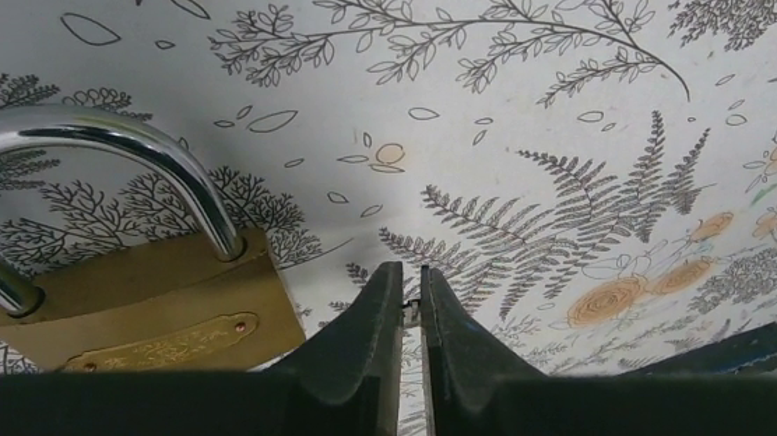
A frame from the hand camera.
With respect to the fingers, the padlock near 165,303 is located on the left.
